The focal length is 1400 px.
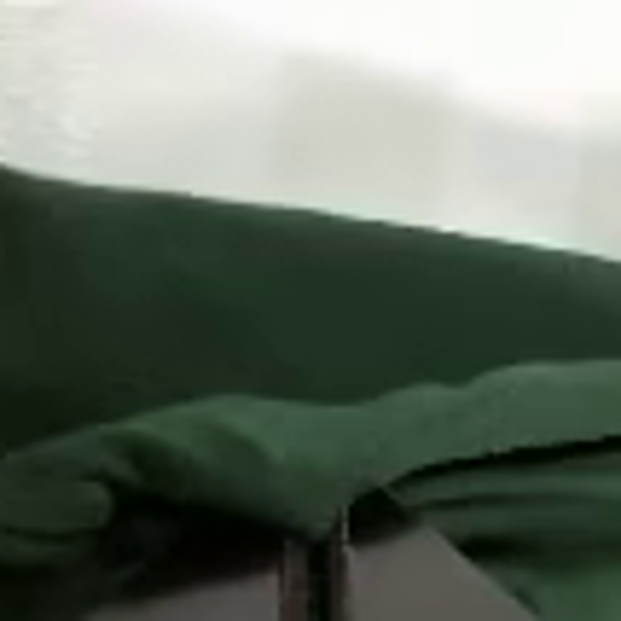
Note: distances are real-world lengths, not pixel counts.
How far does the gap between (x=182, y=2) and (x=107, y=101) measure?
21 mm

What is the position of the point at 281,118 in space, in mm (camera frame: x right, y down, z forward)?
(-5, -32, 230)

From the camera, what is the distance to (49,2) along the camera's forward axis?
200mm

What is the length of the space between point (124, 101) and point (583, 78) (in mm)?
109

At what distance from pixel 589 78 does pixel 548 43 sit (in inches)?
0.56

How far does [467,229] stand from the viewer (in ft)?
0.858

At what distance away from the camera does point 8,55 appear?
0.197 meters

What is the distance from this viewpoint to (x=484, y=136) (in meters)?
0.262

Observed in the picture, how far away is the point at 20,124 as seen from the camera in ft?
0.654

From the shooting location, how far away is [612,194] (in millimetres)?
289

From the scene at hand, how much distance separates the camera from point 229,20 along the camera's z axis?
8.70 inches

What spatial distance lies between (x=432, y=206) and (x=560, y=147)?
0.037 metres

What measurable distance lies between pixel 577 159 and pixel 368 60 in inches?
2.36

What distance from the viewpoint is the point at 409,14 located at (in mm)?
246

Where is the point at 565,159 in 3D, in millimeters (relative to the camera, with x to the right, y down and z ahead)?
(51, -30, 278)

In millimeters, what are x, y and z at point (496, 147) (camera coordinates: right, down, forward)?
(35, -31, 264)

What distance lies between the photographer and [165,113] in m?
0.215
